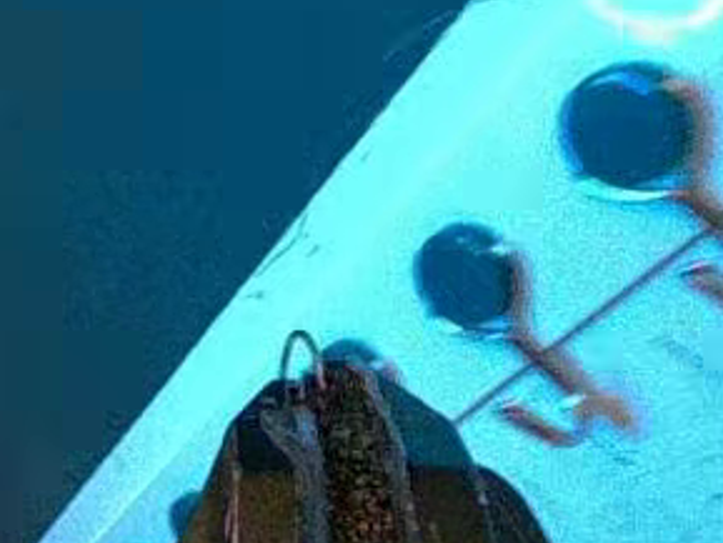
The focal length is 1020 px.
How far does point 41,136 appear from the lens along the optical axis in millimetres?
252

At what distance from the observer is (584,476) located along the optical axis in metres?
0.183

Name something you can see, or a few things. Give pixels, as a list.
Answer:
- thin metal key ring (298,356)

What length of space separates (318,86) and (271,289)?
48 millimetres

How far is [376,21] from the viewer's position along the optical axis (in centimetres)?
18.0

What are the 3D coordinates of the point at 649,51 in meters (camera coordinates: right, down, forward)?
(0.041, -0.032, 0.153)

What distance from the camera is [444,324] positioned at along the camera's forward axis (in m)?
0.191

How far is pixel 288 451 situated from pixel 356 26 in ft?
0.370

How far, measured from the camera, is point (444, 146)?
180 mm

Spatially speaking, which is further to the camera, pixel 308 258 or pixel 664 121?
pixel 308 258

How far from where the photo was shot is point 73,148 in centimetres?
24.6

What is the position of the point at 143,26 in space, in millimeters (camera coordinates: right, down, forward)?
(-47, -53, 216)

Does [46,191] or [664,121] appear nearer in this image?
[664,121]

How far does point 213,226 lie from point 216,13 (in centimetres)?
4.7

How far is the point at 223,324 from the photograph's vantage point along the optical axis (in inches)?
9.22

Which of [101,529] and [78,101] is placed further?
[101,529]

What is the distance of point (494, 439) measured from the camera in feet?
0.631

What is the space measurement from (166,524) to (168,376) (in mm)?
51
